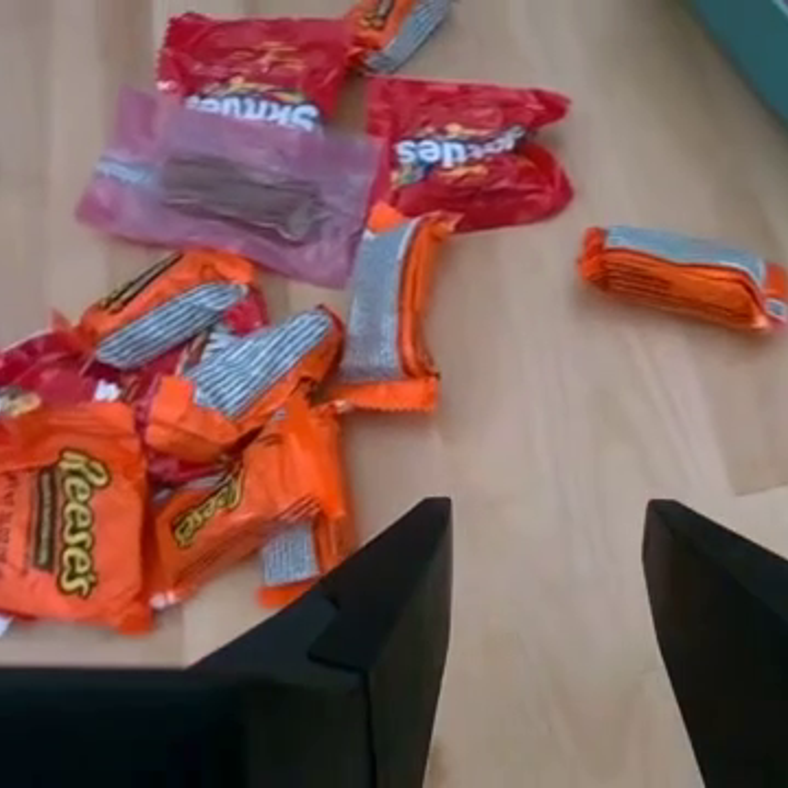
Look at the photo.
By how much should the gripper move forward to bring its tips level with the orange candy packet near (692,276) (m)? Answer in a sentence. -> In the gripper's forward direction, the gap from the tips to the orange candy packet near (692,276) measures 0.145 m.
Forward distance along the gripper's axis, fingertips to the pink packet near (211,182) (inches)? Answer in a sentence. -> Counting only the direction the gripper points, the pink packet near (211,182) is ahead of the jaw tips by 7.5 in.
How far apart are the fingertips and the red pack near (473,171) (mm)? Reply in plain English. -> Straight-line range from the fingertips to the red pack near (473,171): 191 mm.
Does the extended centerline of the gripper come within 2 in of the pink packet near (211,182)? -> no
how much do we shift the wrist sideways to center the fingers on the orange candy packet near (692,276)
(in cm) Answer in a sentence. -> To line the gripper up with the orange candy packet near (692,276), it needs to move 6.0 cm to the right.
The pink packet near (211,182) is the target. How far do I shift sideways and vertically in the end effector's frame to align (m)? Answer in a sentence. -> In the gripper's own frame, pointing the fingers straight at the pink packet near (211,182) calls for a shift of 0.119 m to the left and 0.039 m up.
